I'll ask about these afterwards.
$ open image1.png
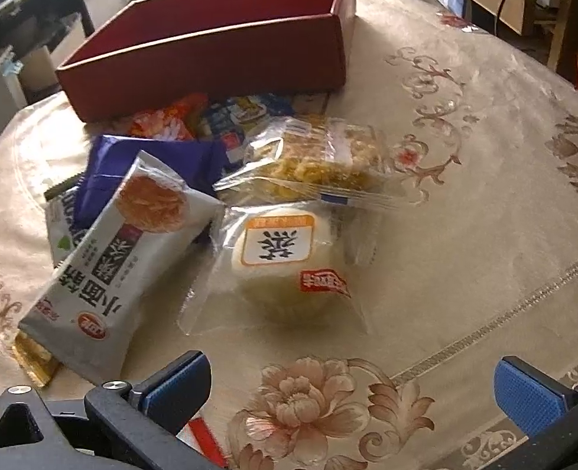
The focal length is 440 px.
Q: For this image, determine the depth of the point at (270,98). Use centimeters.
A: 35.4cm.
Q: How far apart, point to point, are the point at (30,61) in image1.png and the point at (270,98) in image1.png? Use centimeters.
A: 85.8cm.
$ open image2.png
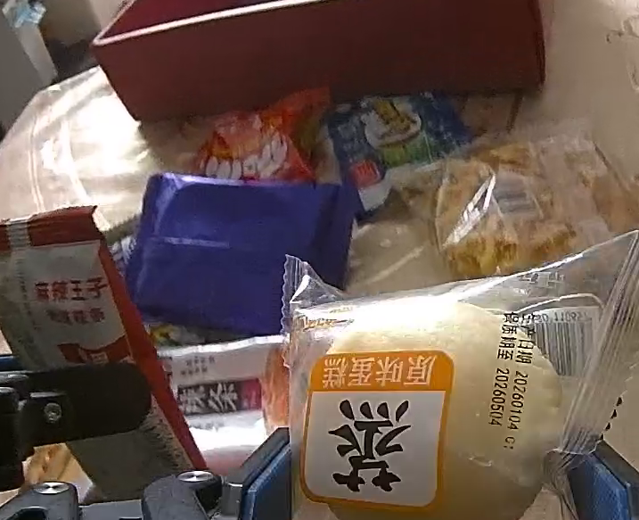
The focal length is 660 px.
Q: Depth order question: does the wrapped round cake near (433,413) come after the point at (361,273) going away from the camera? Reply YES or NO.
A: NO.
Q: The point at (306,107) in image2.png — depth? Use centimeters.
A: 35.9cm.
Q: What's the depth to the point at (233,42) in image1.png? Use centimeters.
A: 33.5cm.
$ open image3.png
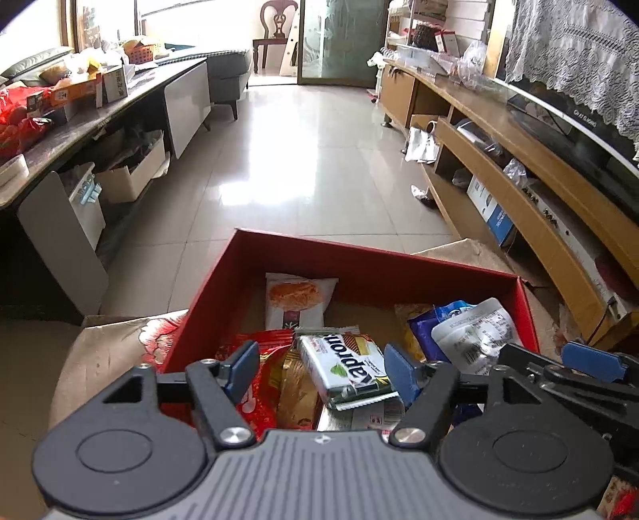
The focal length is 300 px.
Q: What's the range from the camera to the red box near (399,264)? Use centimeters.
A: 25.7cm.
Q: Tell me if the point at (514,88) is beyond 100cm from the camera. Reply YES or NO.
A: NO.
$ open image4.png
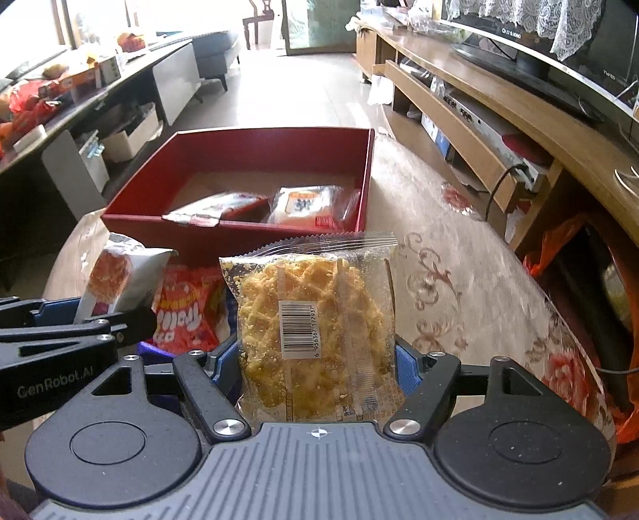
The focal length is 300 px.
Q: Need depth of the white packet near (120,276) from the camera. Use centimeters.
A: 13.5cm.
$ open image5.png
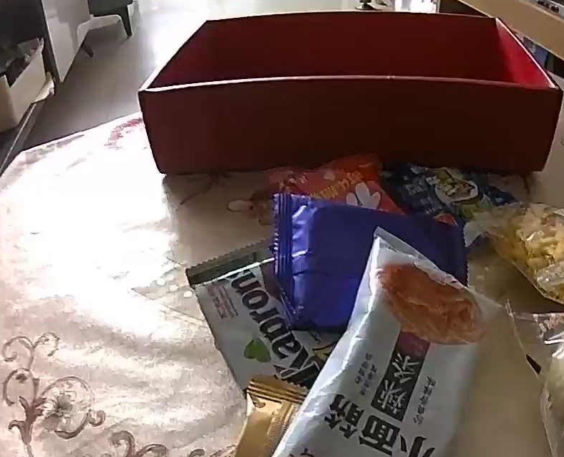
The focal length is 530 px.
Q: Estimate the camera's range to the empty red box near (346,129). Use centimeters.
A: 35.0cm.
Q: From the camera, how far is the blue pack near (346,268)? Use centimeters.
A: 24.0cm.
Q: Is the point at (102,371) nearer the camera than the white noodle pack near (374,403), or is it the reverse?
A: The white noodle pack near (374,403).
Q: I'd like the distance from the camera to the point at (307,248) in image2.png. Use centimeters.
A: 28.9cm.
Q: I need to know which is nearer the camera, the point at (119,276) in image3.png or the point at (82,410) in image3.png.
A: The point at (82,410) in image3.png.
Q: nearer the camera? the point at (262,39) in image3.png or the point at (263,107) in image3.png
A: The point at (263,107) in image3.png.
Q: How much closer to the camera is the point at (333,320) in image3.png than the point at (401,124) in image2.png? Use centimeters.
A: 4.7cm.
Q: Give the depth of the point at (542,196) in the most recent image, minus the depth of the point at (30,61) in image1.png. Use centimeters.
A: -53.2cm.
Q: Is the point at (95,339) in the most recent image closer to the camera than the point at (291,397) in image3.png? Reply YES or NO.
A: NO.
